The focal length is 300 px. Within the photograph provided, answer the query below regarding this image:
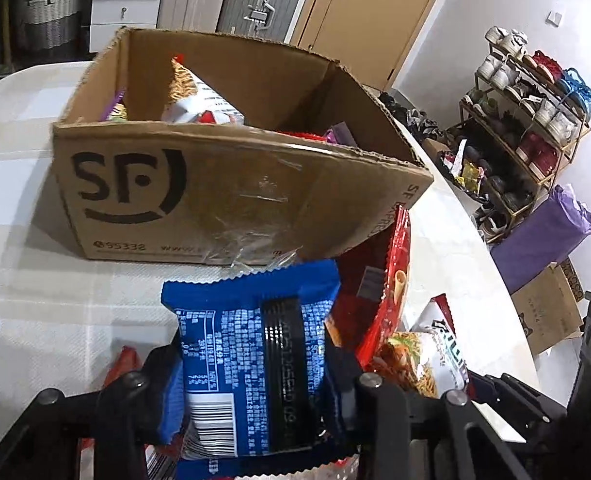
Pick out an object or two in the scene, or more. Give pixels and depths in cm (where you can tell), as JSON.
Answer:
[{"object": "open SF cardboard box", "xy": [213, 194], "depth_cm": 14.5}, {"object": "blue snack packet", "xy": [257, 354], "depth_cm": 9.1}, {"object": "purple bag", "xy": [552, 233]}, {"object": "shoe rack", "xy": [528, 102]}]

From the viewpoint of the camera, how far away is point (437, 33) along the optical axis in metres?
2.042

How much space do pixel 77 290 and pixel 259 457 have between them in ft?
0.510

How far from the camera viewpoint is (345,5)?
1849 mm

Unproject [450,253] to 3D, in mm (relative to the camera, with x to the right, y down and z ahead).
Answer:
(193, 15, 333)

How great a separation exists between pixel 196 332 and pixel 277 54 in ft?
0.811

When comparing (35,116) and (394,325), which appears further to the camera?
(35,116)

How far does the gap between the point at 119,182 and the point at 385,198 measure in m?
0.147

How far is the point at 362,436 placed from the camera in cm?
6.5

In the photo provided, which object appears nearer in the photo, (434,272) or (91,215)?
(91,215)

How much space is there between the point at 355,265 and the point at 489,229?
1.840m

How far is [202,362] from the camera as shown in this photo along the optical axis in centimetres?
8.8

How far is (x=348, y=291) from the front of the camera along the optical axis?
166 mm

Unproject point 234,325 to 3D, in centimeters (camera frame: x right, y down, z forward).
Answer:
(-2.0, 2.8, 9.4)

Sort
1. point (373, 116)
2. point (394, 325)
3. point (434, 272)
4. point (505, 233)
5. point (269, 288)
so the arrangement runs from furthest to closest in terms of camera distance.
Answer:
point (505, 233) → point (434, 272) → point (373, 116) → point (394, 325) → point (269, 288)

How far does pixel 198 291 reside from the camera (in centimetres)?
9.9

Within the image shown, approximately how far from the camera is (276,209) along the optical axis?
0.161 metres

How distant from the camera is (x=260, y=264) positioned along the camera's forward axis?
204 mm
